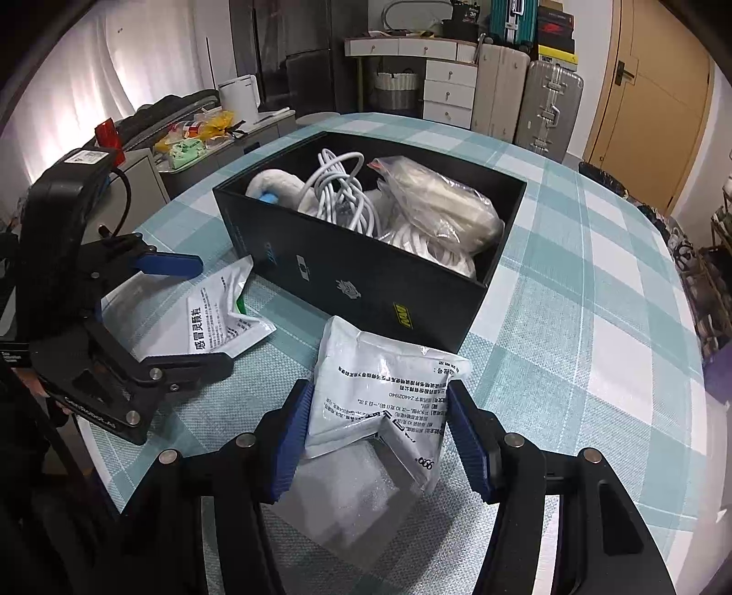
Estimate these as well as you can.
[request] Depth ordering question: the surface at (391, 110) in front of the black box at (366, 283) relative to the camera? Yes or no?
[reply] no
